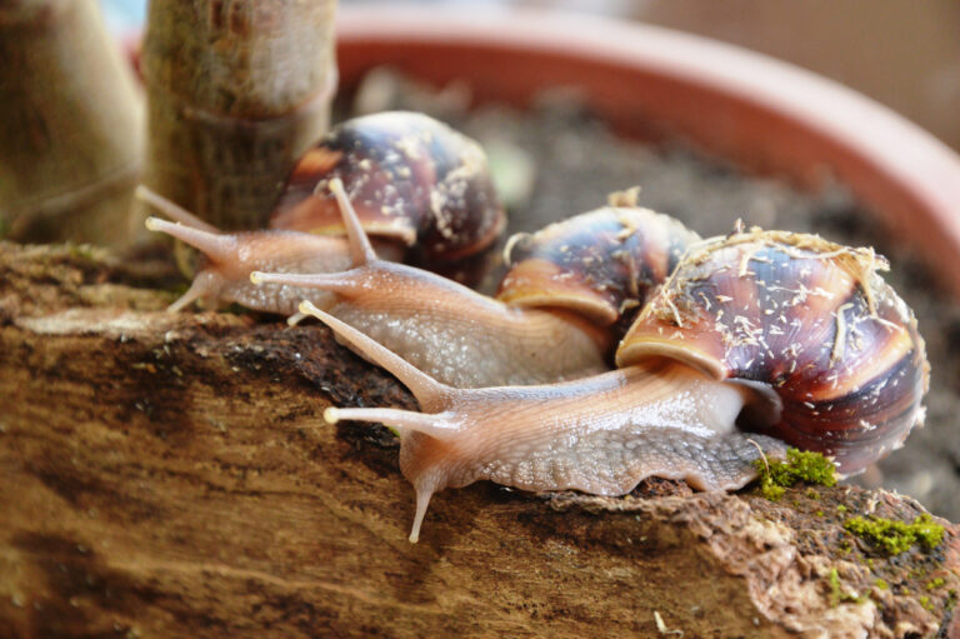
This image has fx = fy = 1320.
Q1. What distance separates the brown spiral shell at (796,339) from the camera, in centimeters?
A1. About 21.2 centimeters from the camera.

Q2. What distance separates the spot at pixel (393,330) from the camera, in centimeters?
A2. About 23.0 centimeters from the camera.

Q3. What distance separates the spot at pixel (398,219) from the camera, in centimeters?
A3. About 24.3 centimeters from the camera.

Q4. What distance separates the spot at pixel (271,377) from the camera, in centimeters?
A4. About 21.4 centimeters from the camera.

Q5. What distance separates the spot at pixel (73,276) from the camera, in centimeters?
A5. About 23.8 centimeters from the camera.

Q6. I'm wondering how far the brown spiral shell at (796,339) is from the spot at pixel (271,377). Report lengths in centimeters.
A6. Roughly 8.5 centimeters.

